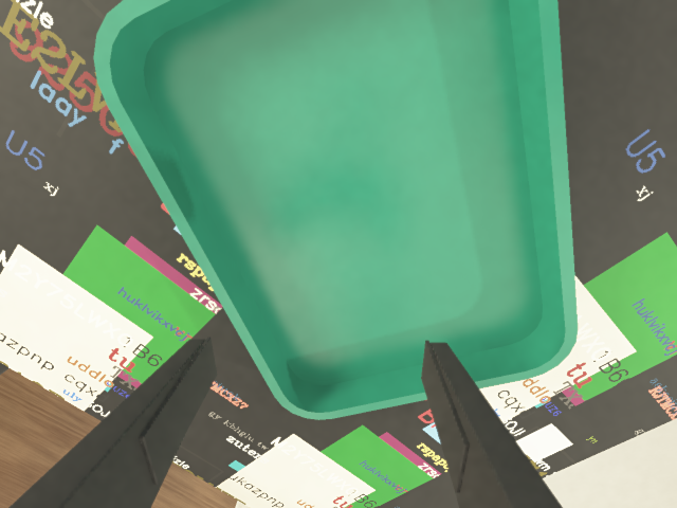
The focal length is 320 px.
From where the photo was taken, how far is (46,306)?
0.186 m

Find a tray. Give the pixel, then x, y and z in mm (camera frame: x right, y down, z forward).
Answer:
(360, 181), at (10, -33, 145)

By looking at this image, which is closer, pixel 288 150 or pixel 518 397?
pixel 288 150

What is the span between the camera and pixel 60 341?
0.197 m

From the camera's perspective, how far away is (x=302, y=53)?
0.125 metres

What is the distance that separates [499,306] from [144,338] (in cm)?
20.6

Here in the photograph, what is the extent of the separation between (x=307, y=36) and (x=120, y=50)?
0.224 ft

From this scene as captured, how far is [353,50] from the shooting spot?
12.4 cm

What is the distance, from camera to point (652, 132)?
13.4cm

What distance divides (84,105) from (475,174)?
17.6cm

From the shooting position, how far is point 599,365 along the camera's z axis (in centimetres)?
18.4

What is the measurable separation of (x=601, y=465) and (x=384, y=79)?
2.229 metres

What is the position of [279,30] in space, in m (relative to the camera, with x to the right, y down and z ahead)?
(-0.023, -0.087, 0.123)

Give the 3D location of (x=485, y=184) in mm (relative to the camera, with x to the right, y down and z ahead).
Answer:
(66, -31, 143)

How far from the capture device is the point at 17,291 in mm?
183

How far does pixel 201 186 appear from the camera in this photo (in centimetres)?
14.9

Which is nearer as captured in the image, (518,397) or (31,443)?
(518,397)

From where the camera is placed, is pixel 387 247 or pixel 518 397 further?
pixel 518 397
